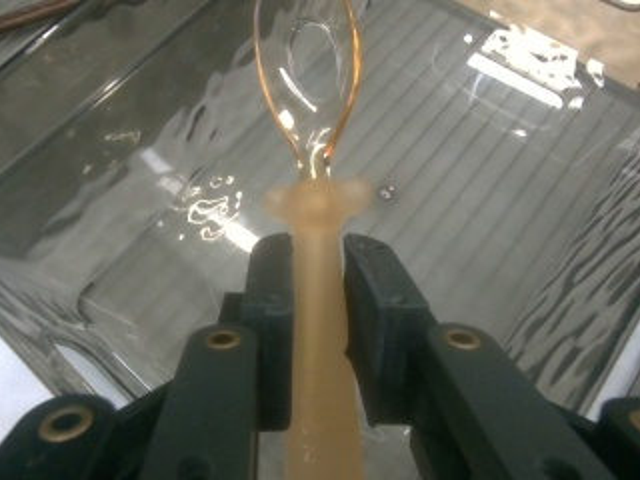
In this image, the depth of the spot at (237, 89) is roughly 7 inches.
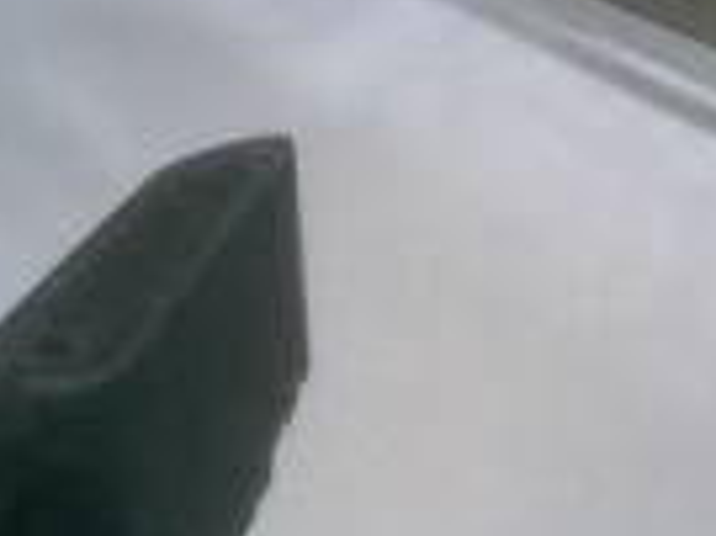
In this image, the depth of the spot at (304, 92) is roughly 13 inches.
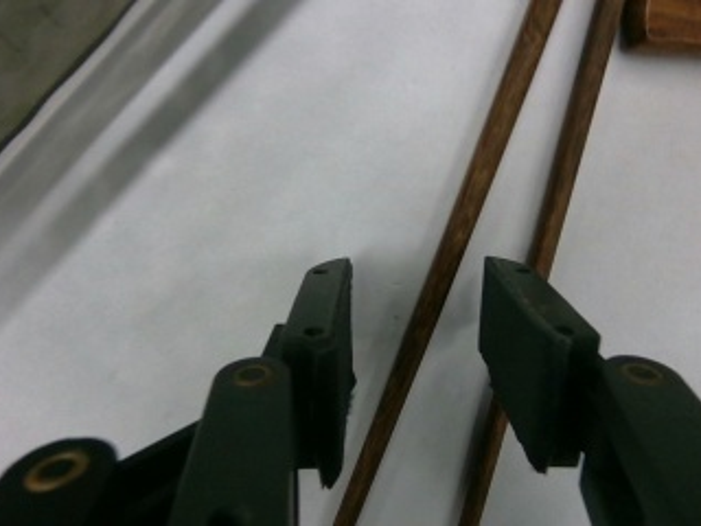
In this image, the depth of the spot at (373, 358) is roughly 5 inches.
